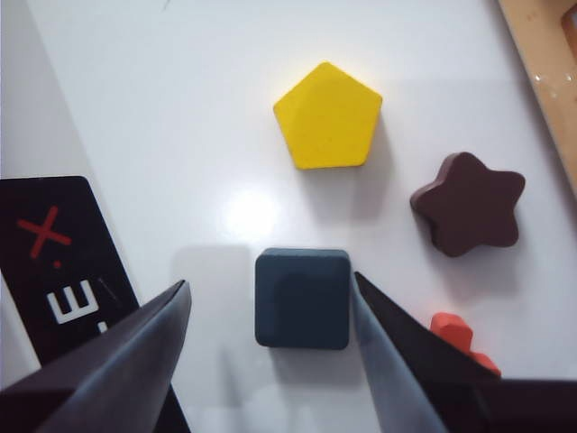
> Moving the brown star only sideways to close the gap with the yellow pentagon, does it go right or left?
left
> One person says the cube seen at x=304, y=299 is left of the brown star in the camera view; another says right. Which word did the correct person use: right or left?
left
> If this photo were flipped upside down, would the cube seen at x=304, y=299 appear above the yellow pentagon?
yes
